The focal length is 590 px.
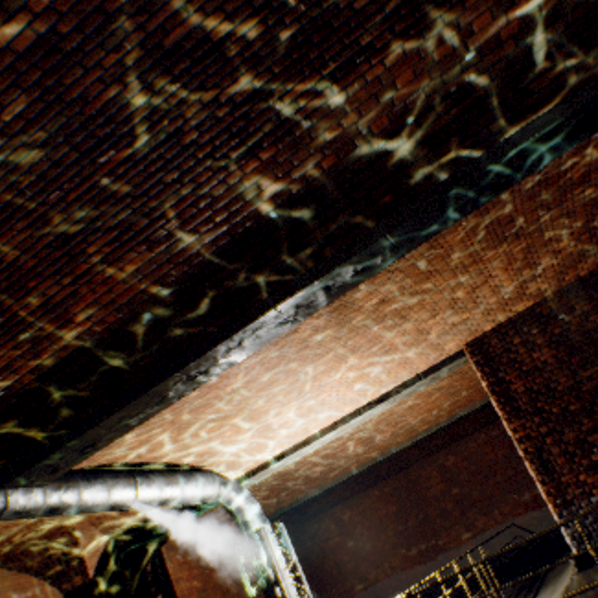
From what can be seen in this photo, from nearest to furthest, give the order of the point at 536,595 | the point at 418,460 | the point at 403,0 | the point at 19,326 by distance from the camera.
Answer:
1. the point at 403,0
2. the point at 19,326
3. the point at 536,595
4. the point at 418,460

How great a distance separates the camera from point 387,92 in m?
4.48

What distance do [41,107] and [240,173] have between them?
4.53 feet

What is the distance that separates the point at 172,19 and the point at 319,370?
6041 millimetres

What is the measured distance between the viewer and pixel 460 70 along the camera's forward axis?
14.8 feet

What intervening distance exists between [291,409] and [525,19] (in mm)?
6844

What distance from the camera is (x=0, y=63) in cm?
345

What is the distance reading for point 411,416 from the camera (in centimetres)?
1379

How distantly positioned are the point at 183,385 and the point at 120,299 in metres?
1.42

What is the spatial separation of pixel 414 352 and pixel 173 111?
632cm

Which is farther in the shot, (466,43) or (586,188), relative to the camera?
(586,188)

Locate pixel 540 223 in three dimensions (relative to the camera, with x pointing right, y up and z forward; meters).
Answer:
(3.17, 0.95, 7.58)

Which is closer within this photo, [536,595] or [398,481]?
[536,595]

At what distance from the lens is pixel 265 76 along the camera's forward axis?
4107 mm

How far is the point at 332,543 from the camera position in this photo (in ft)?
65.4

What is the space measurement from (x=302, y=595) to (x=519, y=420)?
7.75 m

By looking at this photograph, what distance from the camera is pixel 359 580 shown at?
19.1 meters

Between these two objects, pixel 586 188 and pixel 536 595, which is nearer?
pixel 586 188

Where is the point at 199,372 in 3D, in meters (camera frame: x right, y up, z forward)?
(-1.00, -0.81, 6.27)

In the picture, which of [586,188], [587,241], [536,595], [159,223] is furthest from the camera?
[536,595]

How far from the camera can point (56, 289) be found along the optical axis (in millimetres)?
5046

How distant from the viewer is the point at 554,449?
8.50 metres

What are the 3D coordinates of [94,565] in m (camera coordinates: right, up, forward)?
(-3.99, -5.32, 11.55)
